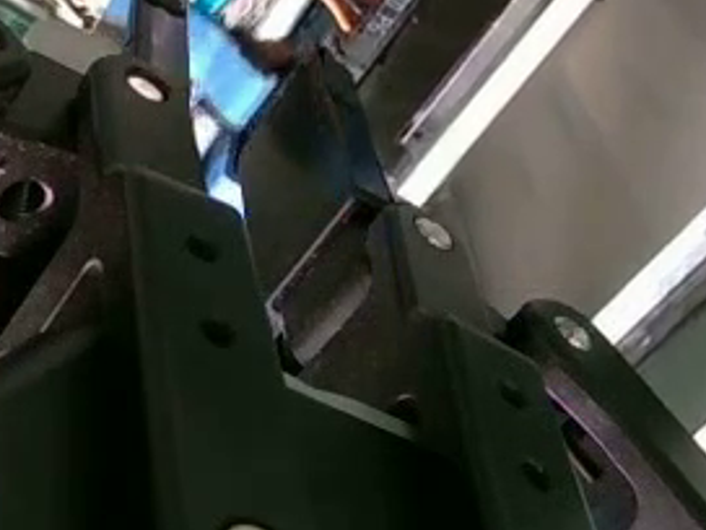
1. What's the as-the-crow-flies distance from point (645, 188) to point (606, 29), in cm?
~7.4 centimeters
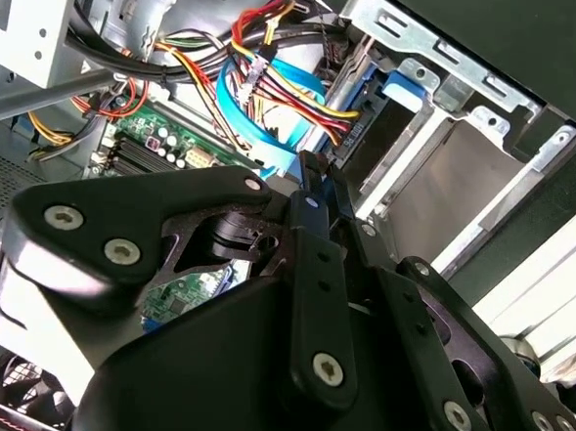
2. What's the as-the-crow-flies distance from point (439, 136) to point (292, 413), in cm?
~29.1 centimeters
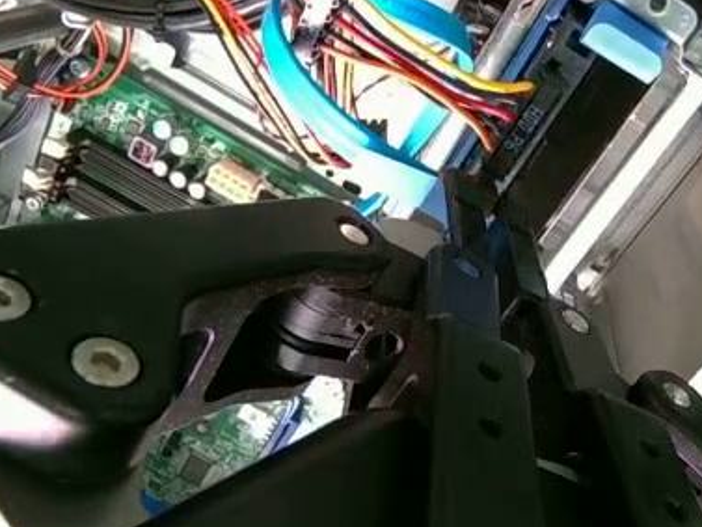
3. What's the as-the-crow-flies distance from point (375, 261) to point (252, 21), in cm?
~16.1 centimeters
